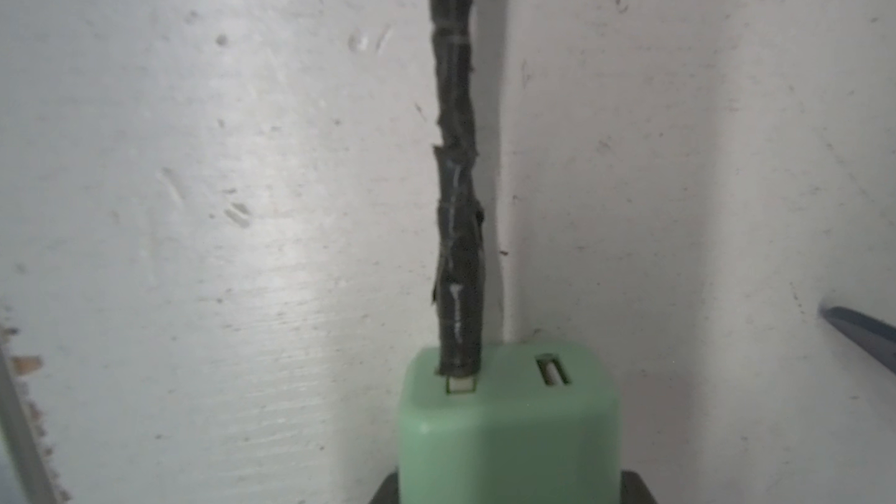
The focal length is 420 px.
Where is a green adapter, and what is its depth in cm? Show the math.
Pixel: (509, 440)
Edges: (399, 474), (620, 474)
Size in the image = 620 − 399 = 221 px
Physical size ≈ 3.6 cm
Depth = focal length × physical size ÷ size in the image = 420 × 3.6 ÷ 221 = 6.8 cm
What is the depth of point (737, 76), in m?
0.089
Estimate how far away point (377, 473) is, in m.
0.095
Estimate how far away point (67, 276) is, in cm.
7.4
